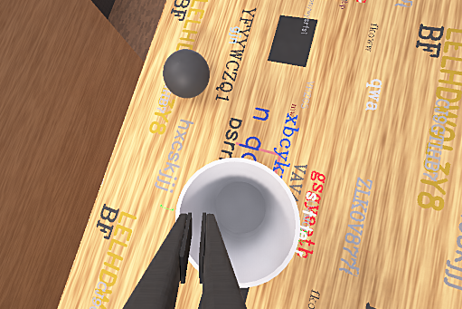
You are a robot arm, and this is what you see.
Prompt: Approach-axis distance from fingertips to the cup, please. Reply in plain English.
Response: Approximately 4.4 inches.

Prompt: To line the hand up with the ball, how far left or right, and how far up or down? Reply in plain English.
Response: Jog 0.8 inches to the left and 3.7 inches up.

Prompt: Does aligning the hand with the cup involve moving right? (yes/no)
Response: yes

Prompt: Along the approach direction, how far must the gripper still advance to reach the ball? Reply in plain English.
Response: Approximately 5.4 inches.

Prompt: What is the fingertip distance to the spot at pixel [277, 262]? Reply in plain English.
Response: About 2.9 inches from the spot at pixel [277, 262].

